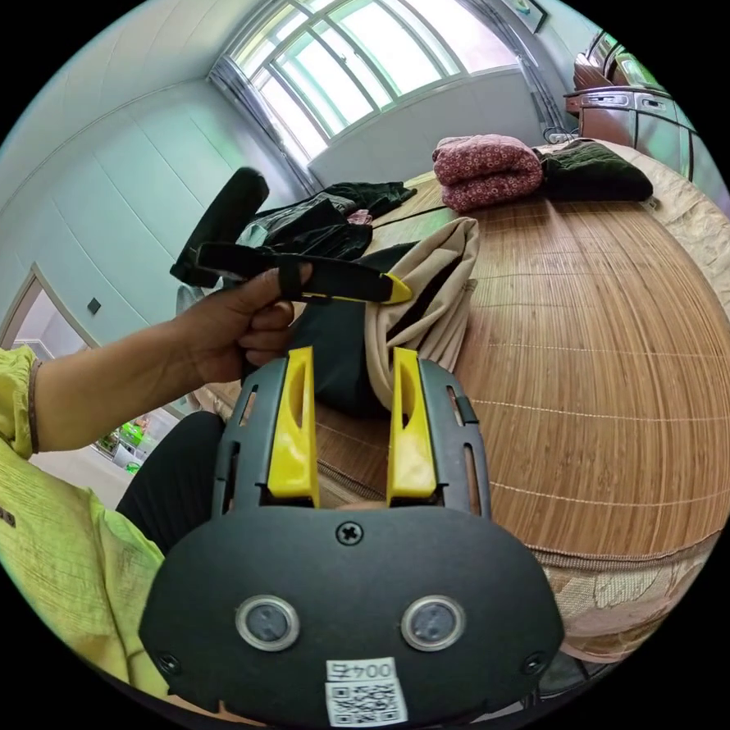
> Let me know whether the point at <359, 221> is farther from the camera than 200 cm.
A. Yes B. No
B
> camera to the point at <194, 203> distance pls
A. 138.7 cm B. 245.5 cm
A
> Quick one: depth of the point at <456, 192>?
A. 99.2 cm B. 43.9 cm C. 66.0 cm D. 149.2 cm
B
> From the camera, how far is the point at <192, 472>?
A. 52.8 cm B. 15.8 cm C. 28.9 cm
C
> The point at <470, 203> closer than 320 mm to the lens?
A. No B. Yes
A
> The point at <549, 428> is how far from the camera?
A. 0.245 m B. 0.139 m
B
